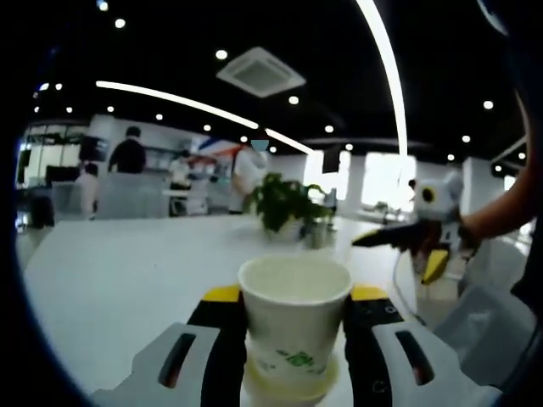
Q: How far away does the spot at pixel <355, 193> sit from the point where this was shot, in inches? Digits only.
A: 216.1
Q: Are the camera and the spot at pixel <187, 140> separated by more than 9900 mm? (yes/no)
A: no
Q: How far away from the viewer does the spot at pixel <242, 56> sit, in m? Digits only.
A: 1.483
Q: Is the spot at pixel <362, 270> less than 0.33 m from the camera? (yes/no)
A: no
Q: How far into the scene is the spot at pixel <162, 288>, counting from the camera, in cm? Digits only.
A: 28.9
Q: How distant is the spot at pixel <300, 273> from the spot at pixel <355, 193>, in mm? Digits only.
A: 5775
